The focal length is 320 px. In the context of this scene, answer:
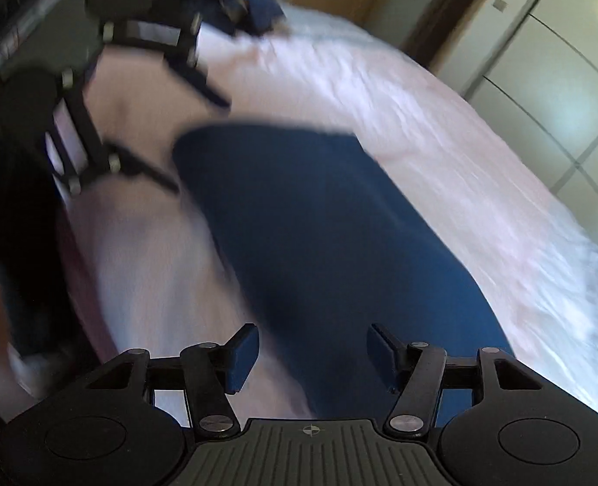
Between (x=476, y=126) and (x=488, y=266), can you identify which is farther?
(x=476, y=126)

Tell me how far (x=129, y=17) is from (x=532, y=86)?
89.79 inches

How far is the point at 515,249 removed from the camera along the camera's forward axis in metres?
0.475

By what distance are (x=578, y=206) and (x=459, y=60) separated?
127.5 cm

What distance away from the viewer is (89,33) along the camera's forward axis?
0.125 m

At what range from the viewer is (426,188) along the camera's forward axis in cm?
44.7

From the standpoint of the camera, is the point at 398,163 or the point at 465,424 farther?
the point at 398,163

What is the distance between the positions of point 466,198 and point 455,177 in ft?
0.204

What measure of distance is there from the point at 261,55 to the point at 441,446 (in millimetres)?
636

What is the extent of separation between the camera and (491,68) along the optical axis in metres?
1.663

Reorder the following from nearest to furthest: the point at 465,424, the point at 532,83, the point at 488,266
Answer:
the point at 465,424 < the point at 488,266 < the point at 532,83

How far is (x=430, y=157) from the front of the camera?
54.9 centimetres

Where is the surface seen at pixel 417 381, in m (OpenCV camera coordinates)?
(0.029, 0.034, 0.071)

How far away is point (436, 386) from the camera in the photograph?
0.222 ft

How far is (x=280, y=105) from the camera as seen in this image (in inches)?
15.80

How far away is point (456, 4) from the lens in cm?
247.7

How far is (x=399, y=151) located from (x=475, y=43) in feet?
6.466

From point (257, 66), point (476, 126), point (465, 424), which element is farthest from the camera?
point (476, 126)

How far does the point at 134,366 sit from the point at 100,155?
0.488 feet

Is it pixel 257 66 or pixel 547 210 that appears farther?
pixel 547 210

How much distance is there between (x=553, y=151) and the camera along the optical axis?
5.060 ft

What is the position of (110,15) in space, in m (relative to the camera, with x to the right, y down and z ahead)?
(-0.114, -0.136, 0.132)

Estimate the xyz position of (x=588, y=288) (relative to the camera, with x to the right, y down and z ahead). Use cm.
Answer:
(71.8, 11.0, 55.9)
